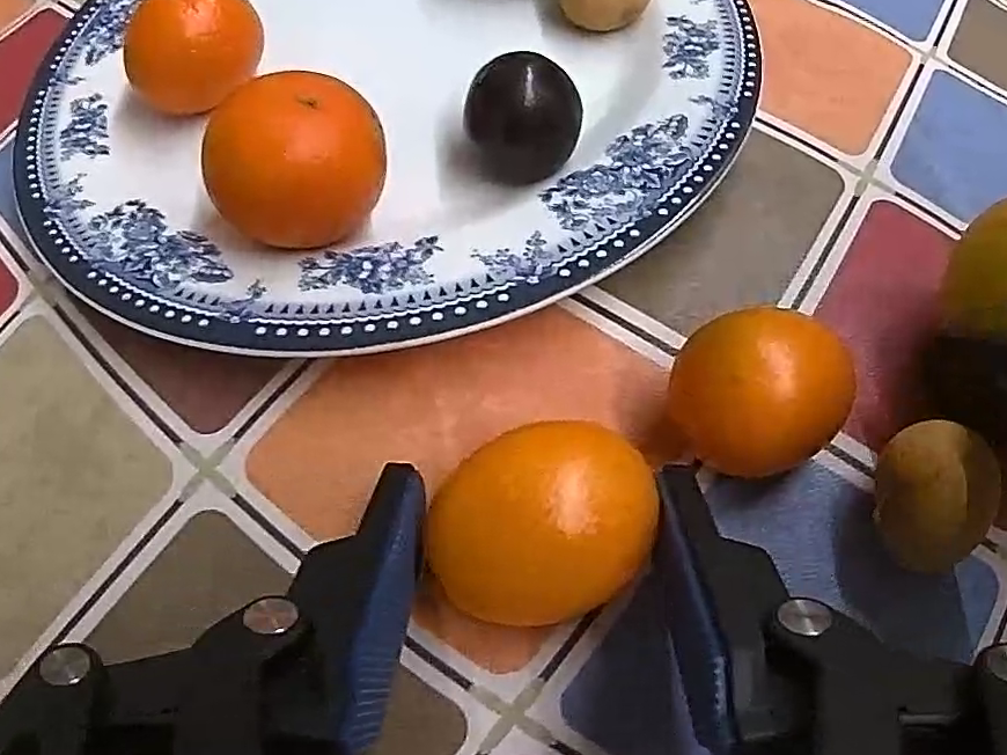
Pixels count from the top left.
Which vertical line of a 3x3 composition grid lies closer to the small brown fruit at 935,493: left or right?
Right

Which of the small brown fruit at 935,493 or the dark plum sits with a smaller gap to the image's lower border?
The small brown fruit

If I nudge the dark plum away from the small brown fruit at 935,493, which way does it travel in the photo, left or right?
Left

